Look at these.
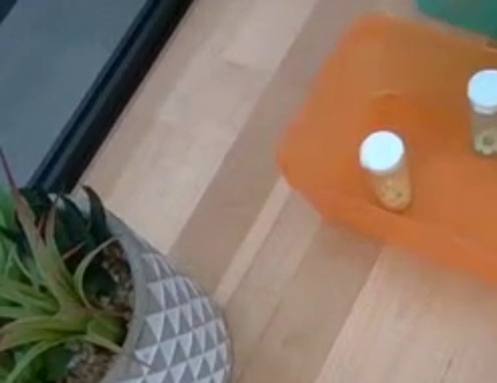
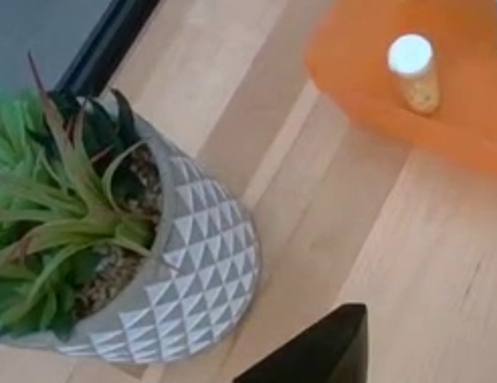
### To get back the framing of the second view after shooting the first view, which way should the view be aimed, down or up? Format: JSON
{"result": "down"}

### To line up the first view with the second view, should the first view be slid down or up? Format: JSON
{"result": "up"}

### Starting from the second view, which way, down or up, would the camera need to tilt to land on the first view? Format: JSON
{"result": "up"}

